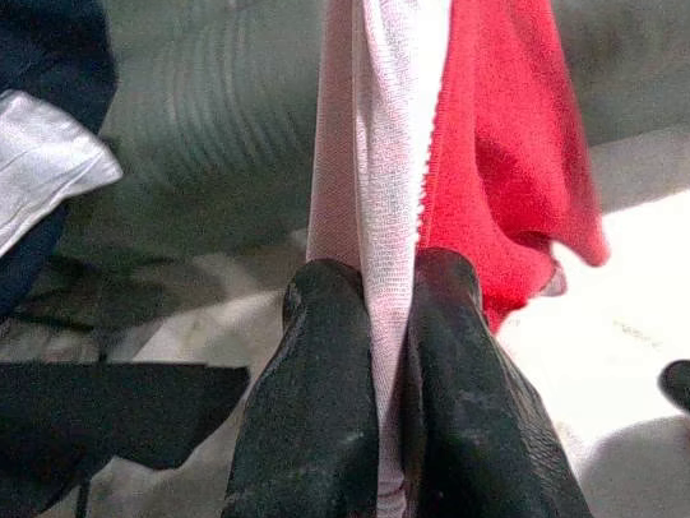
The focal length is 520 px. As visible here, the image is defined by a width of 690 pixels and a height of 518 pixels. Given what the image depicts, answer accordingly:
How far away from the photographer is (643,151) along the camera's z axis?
0.837 metres

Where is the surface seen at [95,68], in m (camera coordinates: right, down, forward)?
(-0.243, -0.185, 0.496)

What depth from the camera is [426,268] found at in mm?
78

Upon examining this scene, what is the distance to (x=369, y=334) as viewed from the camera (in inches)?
2.72

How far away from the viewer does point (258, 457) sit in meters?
0.057

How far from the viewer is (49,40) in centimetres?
44.9

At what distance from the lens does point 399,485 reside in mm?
76

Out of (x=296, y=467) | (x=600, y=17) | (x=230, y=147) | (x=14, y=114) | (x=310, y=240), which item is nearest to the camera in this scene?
(x=296, y=467)

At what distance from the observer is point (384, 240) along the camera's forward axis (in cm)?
7.2

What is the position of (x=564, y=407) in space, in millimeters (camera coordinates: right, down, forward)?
(305, 207, 724)

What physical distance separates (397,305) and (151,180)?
2.303 ft

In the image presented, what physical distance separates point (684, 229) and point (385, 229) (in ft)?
2.814

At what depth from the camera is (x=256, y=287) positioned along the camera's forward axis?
95.8cm

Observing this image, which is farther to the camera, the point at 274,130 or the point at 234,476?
the point at 274,130

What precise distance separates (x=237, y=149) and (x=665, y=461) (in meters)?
0.679

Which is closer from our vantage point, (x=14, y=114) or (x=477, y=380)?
(x=477, y=380)

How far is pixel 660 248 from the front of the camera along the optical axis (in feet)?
2.524

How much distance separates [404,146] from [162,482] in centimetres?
95.5

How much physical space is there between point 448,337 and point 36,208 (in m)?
0.512

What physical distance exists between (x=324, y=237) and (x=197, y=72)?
611 millimetres

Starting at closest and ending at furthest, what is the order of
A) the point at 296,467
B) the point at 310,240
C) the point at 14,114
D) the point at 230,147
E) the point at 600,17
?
1. the point at 296,467
2. the point at 310,240
3. the point at 14,114
4. the point at 600,17
5. the point at 230,147

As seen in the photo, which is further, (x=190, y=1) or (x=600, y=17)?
(x=190, y=1)

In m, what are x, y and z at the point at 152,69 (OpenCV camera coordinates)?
(-0.247, -0.243, 0.657)
